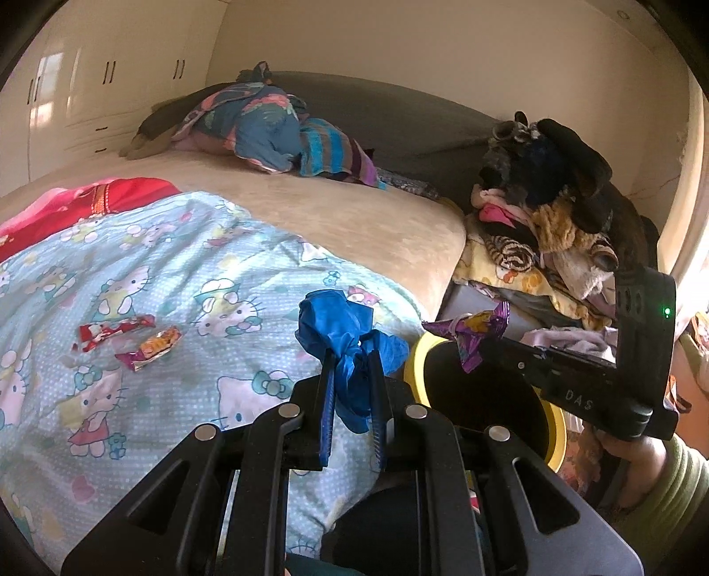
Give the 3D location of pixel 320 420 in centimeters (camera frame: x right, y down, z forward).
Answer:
(-1.0, 3.9, 7.5)

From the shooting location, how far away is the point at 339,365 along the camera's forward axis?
0.111 metres

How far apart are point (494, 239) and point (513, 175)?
0.904 feet

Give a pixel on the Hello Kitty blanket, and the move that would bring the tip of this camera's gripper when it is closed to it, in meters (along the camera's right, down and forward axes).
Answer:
[155, 275], offset (-0.277, -0.058, 0.180)

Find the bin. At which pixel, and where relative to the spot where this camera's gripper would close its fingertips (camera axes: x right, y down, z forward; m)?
(417, 359), offset (0.073, 0.042, 0.163)

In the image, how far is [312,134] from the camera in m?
1.043

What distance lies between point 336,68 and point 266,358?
2108 millimetres

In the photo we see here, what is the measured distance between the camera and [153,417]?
0.178 meters

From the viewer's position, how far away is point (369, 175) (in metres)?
1.113

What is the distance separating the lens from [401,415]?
77mm

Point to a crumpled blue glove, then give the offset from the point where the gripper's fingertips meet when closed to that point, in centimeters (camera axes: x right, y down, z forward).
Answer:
[341,328], offset (-0.4, -1.8, -0.9)

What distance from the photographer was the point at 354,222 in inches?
28.56

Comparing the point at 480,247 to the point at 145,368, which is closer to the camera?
the point at 145,368

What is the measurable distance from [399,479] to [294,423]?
0.800 ft

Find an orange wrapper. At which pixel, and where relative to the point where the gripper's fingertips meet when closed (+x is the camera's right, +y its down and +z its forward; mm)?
[153, 348], offset (-211, 26, 98)

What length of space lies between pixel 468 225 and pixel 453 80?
103.9cm

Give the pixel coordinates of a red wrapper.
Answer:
(113, 330)

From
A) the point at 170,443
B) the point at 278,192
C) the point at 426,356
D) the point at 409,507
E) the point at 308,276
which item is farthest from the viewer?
the point at 278,192

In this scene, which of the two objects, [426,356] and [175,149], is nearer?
[426,356]

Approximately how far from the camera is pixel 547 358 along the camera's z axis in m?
0.153

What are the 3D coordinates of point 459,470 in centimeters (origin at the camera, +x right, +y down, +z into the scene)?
(2.6, 4.3, 5.2)

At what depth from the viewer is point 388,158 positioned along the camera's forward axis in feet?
4.776
